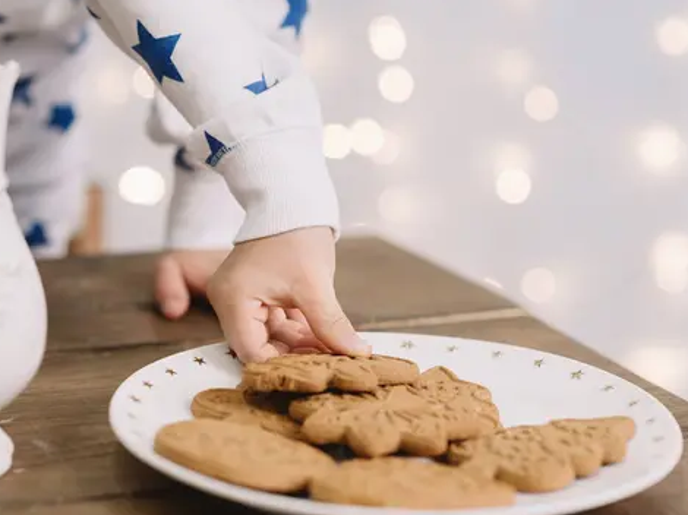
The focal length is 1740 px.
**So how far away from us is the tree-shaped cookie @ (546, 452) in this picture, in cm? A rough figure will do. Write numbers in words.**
Seventy-two centimetres.

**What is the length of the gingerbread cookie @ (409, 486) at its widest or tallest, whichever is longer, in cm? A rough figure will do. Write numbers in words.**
Eight centimetres.

